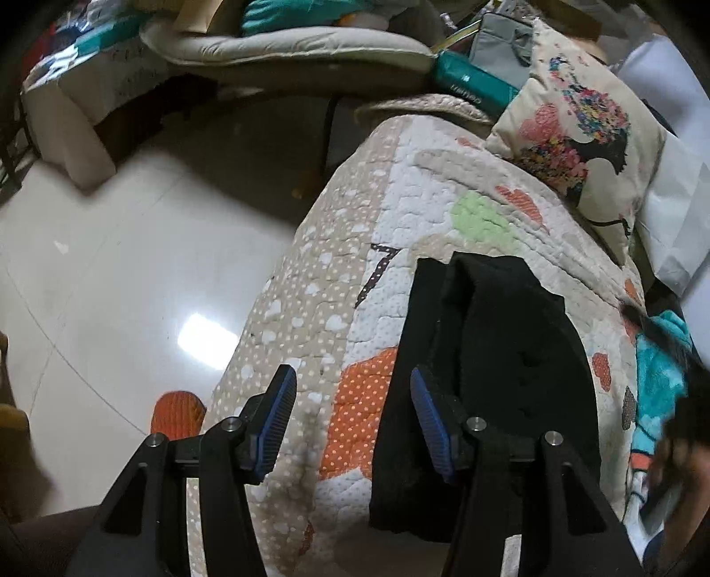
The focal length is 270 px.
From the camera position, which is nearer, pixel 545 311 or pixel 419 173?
pixel 545 311

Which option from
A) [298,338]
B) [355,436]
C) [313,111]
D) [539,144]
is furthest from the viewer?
[313,111]

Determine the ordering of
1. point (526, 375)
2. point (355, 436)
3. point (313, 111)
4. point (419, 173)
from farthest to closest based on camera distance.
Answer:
point (313, 111)
point (419, 173)
point (355, 436)
point (526, 375)

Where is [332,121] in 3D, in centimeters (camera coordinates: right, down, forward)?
(-5.2, -41.2, 53.6)

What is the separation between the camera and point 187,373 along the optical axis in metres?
0.434

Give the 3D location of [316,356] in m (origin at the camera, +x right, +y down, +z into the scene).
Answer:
(-0.026, 0.039, 0.181)

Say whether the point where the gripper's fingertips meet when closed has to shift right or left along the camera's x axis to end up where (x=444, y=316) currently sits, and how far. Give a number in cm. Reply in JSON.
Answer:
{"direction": "right", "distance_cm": 5.1}

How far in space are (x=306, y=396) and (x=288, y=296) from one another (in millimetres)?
86

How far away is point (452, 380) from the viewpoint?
0.131 metres

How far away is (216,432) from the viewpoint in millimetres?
68

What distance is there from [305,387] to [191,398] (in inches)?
13.20

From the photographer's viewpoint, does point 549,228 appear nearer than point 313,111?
Yes

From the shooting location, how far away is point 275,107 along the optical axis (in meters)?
0.875

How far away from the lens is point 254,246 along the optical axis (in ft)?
1.920

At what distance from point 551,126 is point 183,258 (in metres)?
0.767

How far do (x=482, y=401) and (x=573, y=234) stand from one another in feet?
1.316

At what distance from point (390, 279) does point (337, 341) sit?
6.4 centimetres

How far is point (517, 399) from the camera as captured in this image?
0.124 metres

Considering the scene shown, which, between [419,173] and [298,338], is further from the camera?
[419,173]

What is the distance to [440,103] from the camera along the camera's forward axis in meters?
0.366

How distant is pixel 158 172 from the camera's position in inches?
23.65

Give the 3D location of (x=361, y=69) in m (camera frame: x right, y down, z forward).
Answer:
(0.011, -0.370, 0.326)

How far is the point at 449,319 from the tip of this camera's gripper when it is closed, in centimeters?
6.1

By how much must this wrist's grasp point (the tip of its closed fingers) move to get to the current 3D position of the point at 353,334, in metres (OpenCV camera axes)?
(0.000, -0.011, 0.056)

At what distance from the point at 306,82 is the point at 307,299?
15.47 inches

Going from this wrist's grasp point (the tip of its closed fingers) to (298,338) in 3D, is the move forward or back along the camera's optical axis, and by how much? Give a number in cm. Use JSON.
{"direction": "forward", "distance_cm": 6.1}

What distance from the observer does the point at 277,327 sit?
0.666 feet
